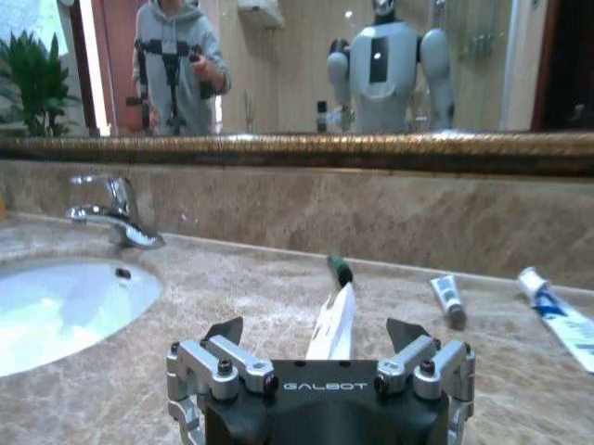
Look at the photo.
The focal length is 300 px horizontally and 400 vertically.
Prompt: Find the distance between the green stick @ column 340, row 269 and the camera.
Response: around 49.4 cm

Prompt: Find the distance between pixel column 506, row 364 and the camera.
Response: around 33.2 cm

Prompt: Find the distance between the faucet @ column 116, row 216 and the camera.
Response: around 62.8 cm

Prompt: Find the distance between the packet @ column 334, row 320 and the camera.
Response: around 33.6 cm

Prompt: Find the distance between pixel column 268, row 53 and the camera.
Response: around 289.9 cm

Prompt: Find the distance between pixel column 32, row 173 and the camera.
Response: around 88.3 cm

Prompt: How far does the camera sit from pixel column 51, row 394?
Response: around 30.8 cm

